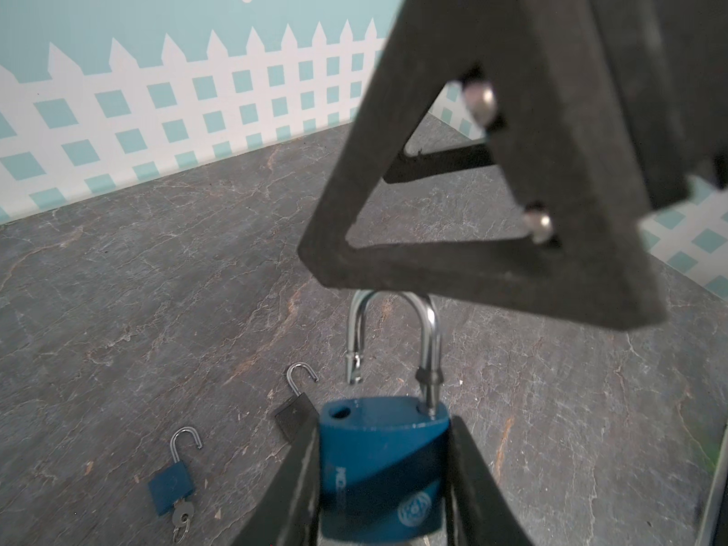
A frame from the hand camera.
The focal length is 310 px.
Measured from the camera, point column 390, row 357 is 33.6 centimeters away.
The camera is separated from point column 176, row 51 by 43.3 centimeters.
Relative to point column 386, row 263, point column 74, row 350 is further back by 23.8 centimeters.
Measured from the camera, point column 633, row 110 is 3.5 centimeters away.
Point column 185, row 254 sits 39.6 centimeters from the camera.
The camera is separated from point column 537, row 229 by 5.0 centimeters.
